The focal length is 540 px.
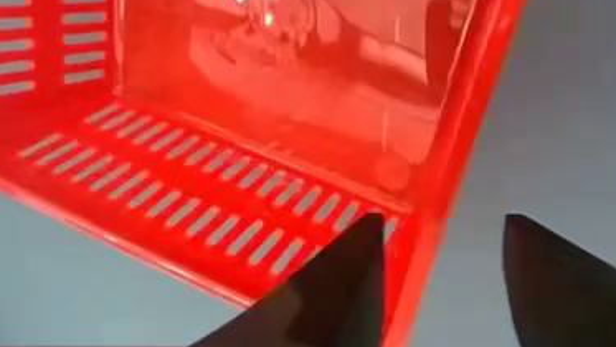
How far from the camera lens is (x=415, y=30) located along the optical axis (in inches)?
6.13

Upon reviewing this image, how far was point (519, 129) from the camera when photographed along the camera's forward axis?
6.13 inches

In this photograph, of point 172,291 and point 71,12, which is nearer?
point 71,12

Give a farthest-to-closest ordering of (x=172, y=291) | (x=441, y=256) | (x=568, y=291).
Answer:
(x=172, y=291) → (x=441, y=256) → (x=568, y=291)

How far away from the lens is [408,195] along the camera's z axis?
0.18m

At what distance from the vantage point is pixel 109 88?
21.0 cm

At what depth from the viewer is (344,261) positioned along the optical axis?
83 mm

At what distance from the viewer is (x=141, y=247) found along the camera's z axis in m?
0.16

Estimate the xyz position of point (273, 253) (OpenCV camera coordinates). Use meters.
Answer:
(-0.009, 0.024, 0.163)

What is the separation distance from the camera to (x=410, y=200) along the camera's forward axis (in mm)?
177

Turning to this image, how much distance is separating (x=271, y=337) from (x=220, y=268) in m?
0.10

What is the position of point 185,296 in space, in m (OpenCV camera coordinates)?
(-0.052, 0.054, 0.251)

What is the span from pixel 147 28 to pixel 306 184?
0.260 feet

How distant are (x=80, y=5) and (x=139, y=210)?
0.07 m

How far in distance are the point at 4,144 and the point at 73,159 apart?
0.81 inches

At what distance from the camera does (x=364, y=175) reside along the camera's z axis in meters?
0.18

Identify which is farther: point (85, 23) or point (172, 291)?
point (172, 291)

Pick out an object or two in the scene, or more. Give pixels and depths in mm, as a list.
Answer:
- pink-red basket (212, 63): 195 mm
